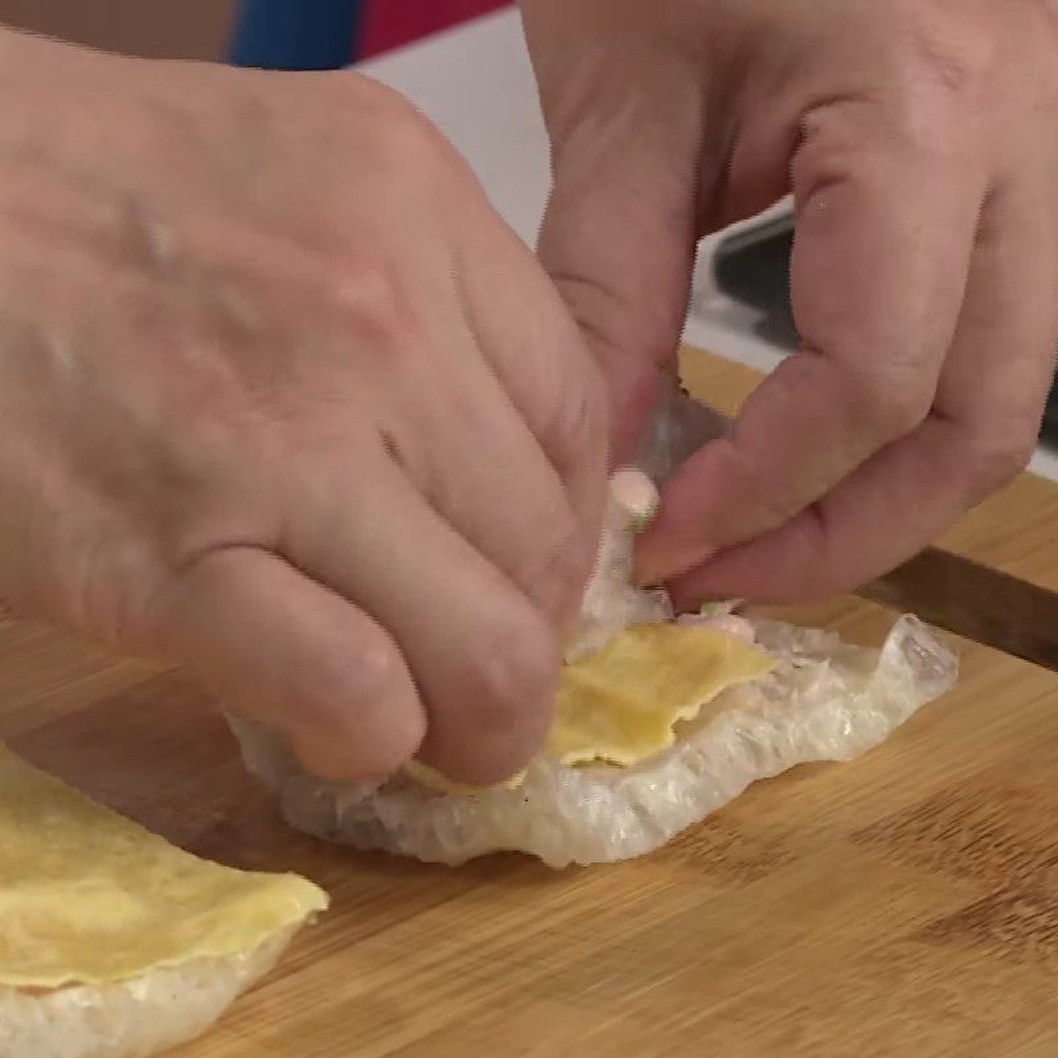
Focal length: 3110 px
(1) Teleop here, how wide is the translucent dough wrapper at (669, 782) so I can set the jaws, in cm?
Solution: 8.1
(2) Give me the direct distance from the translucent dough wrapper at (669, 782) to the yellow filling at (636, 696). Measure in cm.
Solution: 2.3
